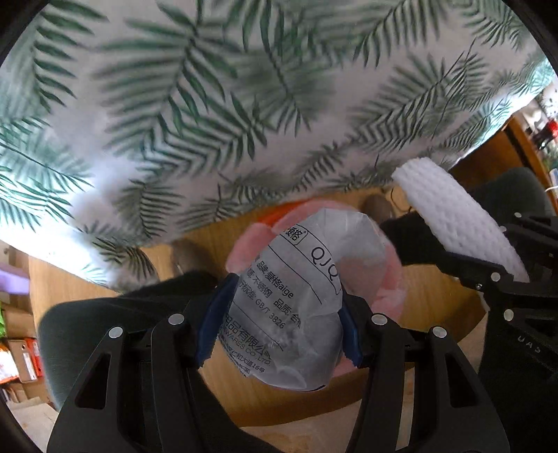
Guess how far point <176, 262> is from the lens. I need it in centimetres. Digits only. 58.8
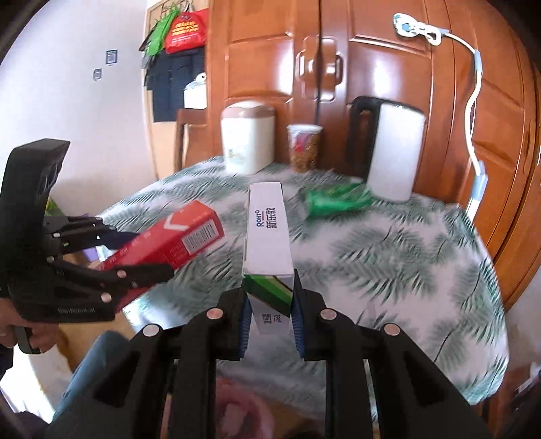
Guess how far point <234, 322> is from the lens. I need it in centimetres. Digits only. 7.5
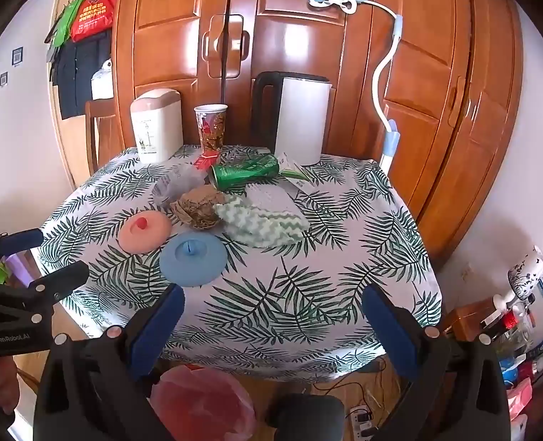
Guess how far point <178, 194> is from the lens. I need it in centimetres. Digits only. 34.6
